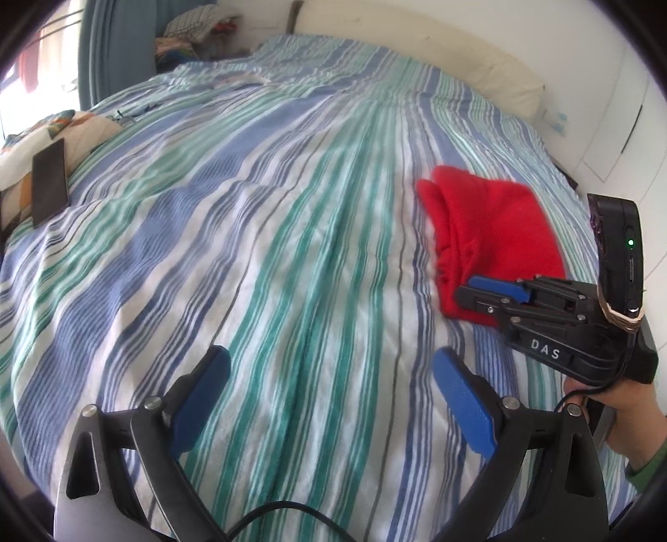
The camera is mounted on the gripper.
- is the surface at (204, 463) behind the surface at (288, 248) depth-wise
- no
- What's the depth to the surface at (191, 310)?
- 15.2 cm
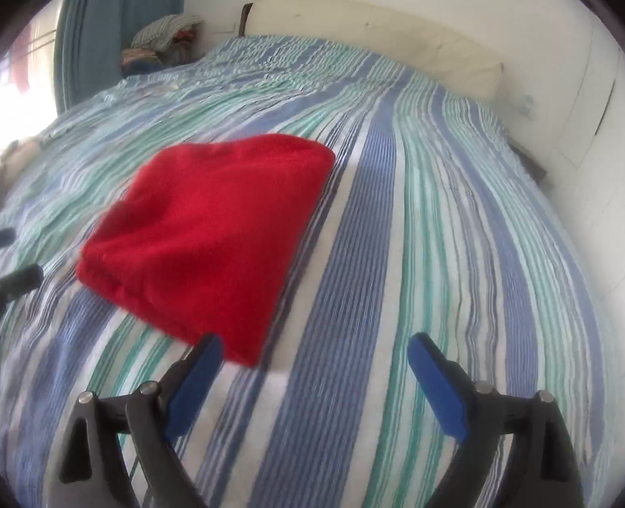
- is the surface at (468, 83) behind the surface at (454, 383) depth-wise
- yes
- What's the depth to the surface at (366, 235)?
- 24.6 cm
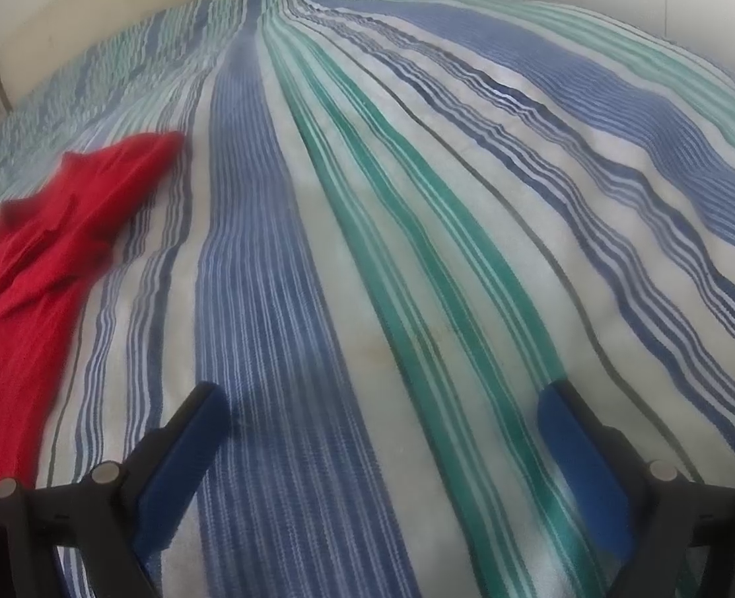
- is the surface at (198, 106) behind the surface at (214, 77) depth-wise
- no
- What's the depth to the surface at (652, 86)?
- 16.5 cm
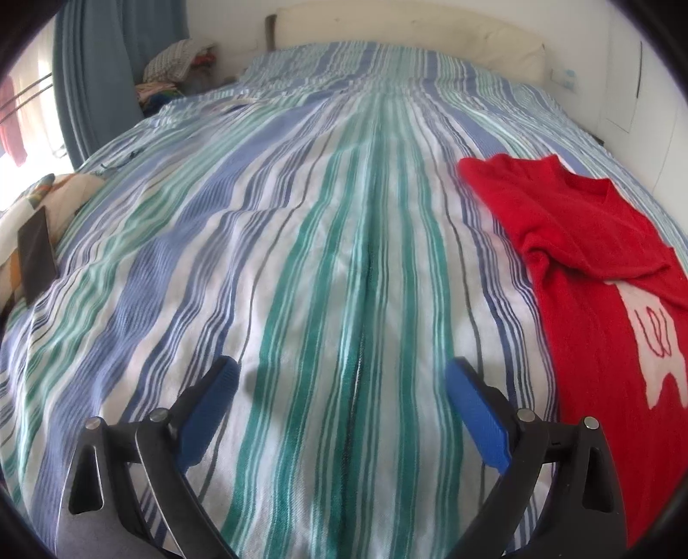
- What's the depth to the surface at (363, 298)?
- 13.3 cm
